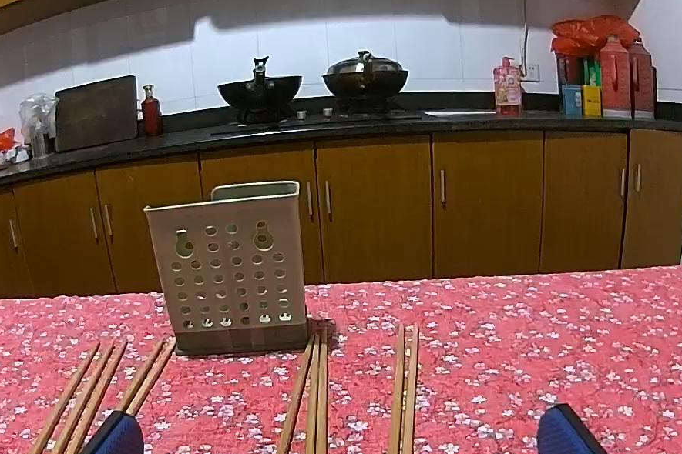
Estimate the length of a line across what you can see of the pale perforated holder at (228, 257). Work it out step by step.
Actual size ≈ 12.7 cm
Edge pixels: (159, 273), (302, 264)
Size in the image = √((302 - 159)² + (273 - 264)²) = 143 px
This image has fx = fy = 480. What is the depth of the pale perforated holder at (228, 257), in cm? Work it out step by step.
Depth = focal length × actual size / size in the image = 480 × 12.7 / 143 = 42.6 cm
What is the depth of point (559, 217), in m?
1.589
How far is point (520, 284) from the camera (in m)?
0.540
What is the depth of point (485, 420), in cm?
31.2
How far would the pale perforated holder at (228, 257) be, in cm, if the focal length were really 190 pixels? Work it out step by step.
Depth = focal length × actual size / size in the image = 190 × 12.7 / 143 = 16.9 cm
